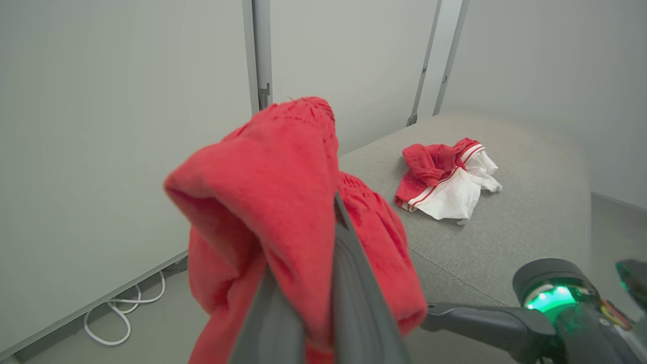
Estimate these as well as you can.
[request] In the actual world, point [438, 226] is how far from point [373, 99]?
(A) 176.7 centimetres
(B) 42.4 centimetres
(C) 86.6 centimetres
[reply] C
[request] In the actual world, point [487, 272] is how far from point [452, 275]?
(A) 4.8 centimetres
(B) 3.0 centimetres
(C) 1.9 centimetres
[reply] A
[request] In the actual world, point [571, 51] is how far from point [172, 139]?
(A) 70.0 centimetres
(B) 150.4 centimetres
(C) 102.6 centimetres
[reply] B
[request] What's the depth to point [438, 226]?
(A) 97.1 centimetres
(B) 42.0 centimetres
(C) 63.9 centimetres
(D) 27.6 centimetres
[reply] B
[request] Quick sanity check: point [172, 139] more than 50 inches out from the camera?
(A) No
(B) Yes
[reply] A
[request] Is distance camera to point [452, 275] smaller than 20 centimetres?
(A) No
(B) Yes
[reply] A
